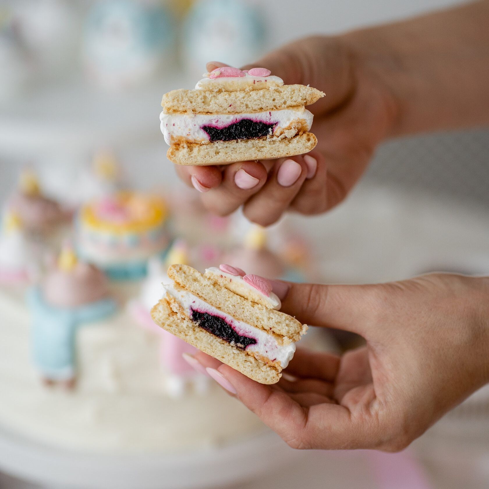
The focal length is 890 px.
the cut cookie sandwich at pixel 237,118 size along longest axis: 5.8 cm.
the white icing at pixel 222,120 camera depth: 34.1 cm.
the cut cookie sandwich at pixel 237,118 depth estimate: 34.2 cm.
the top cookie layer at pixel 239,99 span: 6.2 cm.
